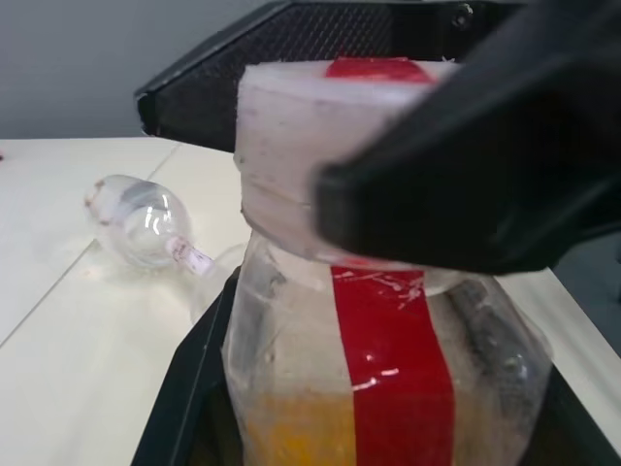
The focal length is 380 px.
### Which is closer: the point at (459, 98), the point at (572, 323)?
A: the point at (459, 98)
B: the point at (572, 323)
A

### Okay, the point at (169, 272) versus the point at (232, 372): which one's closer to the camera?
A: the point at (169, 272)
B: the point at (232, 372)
B

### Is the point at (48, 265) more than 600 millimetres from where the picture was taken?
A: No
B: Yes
A

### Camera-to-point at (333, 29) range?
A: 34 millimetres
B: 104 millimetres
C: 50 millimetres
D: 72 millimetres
D

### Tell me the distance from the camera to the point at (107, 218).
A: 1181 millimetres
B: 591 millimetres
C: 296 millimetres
C

